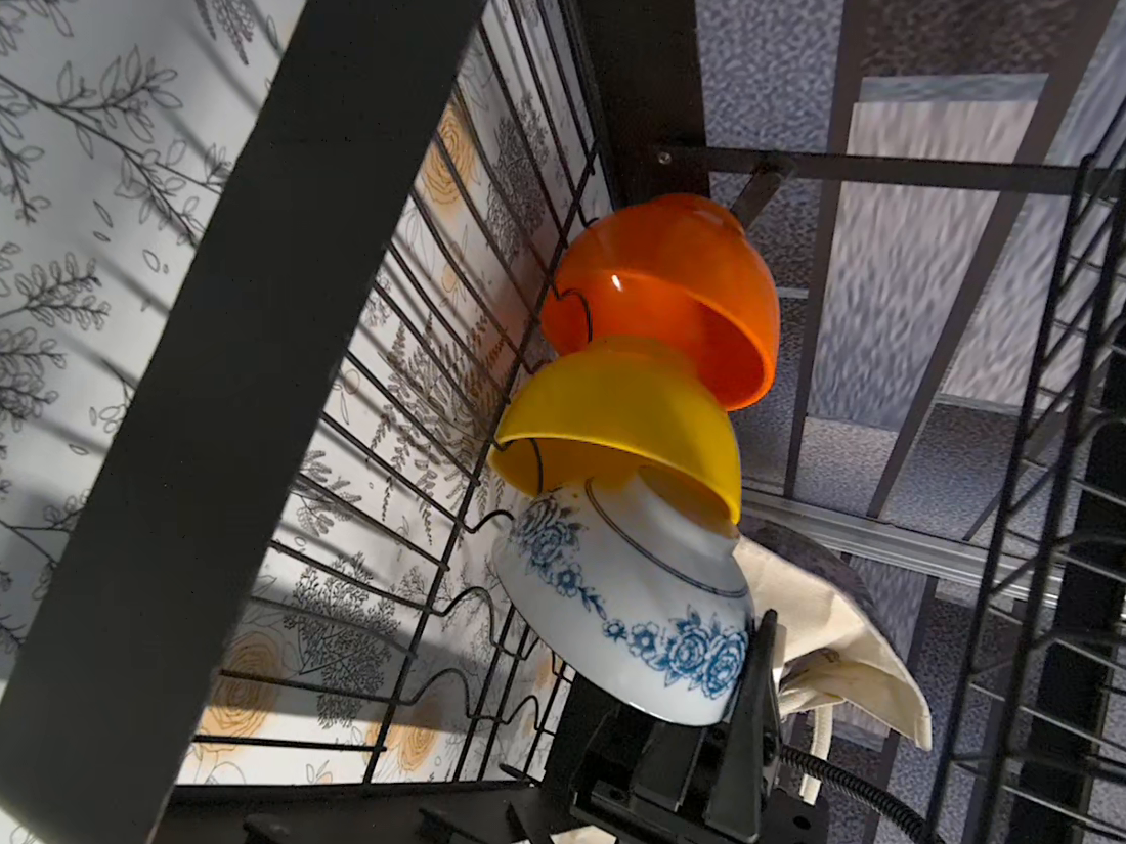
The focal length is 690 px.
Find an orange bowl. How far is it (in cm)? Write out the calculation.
Position in the image: (663, 271)
Edge pixels: (566, 254), (779, 324)
Span in pixels = √((779 - 566)² + (324 - 254)²) = 224 px
True span ≈ 9.0 cm
Depth = focal length · true span / span in pixels = 690 · 9.0 / 224 = 27.7 cm
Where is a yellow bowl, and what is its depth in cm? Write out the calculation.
Position in the image: (615, 408)
Edge pixels: (509, 404), (734, 437)
Span in pixels = √((734 - 509)² + (437 - 404)²) = 227 px
True span ≈ 9.1 cm
Depth = focal length · true span / span in pixels = 690 · 9.1 / 227 = 27.7 cm
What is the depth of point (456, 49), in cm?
13.1
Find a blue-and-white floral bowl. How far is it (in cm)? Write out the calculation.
Position in the image: (622, 574)
Edge pixels: (535, 499), (740, 669)
Span in pixels = √((740 - 535)² + (669 - 499)²) = 266 px
True span ≈ 9.1 cm
Depth = focal length · true span / span in pixels = 690 · 9.1 / 266 = 23.6 cm
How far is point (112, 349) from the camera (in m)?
0.16
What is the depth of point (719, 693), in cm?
24.3
